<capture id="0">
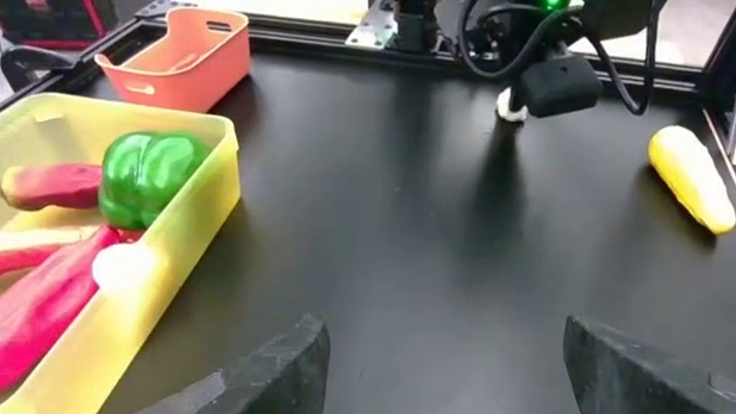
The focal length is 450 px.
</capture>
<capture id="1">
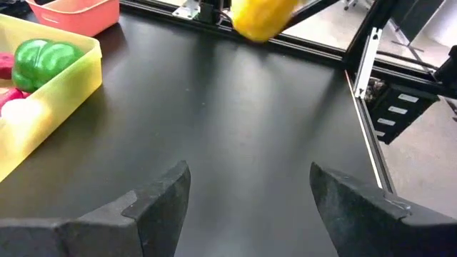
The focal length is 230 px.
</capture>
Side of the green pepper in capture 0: left.
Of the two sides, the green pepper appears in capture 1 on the left.
